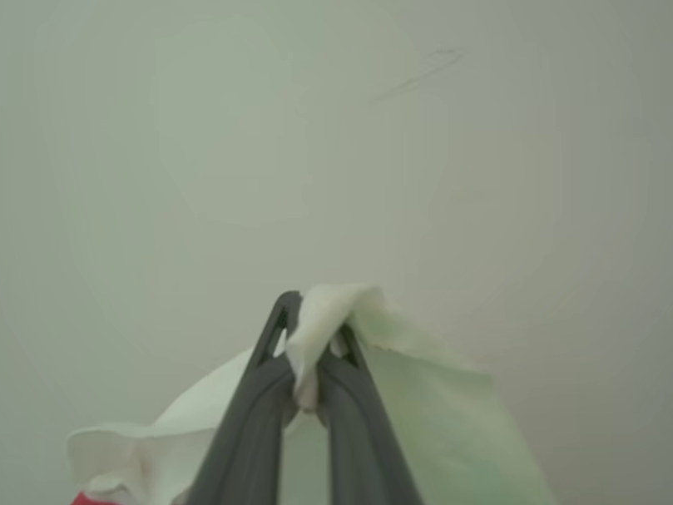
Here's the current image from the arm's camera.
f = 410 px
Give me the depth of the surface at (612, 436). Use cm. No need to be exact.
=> Approximately 30cm.
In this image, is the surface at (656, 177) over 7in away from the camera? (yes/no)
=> yes
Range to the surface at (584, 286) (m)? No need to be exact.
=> I'd say 0.29m.
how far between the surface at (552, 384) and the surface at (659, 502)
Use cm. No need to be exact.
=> That's roughly 11cm.
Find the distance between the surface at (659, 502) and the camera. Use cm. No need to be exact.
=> Approximately 30cm.
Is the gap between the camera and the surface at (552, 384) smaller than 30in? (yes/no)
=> yes
